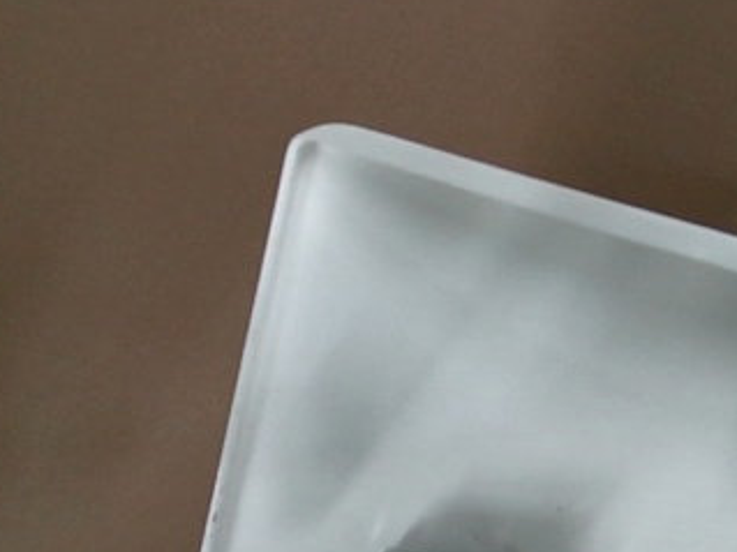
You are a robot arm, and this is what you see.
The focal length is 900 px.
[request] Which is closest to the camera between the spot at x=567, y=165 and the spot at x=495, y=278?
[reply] the spot at x=495, y=278
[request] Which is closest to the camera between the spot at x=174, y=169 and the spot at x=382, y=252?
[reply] the spot at x=382, y=252
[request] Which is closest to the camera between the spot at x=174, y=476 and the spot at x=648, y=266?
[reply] the spot at x=648, y=266
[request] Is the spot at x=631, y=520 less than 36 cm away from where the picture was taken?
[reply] yes
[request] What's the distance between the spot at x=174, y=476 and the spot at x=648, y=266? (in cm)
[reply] around 30.0 cm
